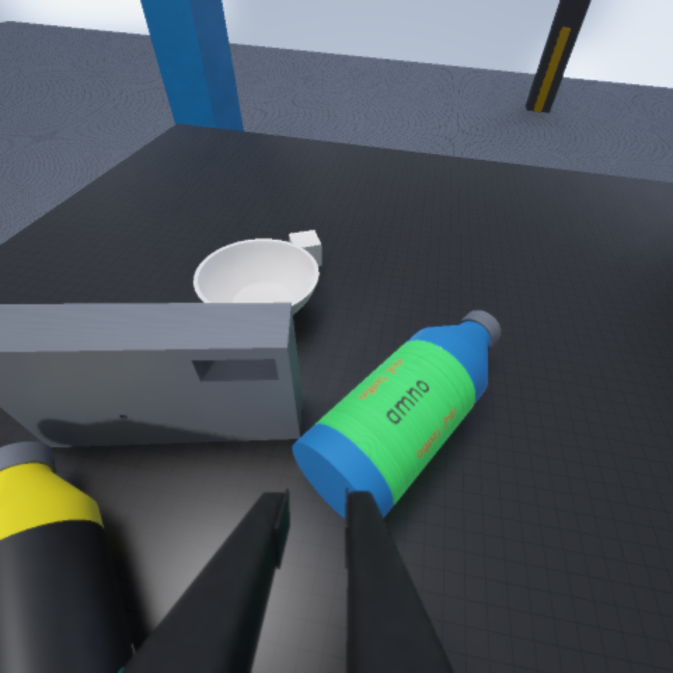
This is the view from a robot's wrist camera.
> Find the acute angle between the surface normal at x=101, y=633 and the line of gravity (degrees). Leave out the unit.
62
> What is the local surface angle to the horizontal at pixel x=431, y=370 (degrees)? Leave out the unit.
7
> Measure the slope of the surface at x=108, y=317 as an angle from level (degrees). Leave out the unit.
0
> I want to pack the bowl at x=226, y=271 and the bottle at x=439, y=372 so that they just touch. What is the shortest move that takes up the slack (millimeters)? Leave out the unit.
86
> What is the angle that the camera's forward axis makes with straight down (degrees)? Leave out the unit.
43
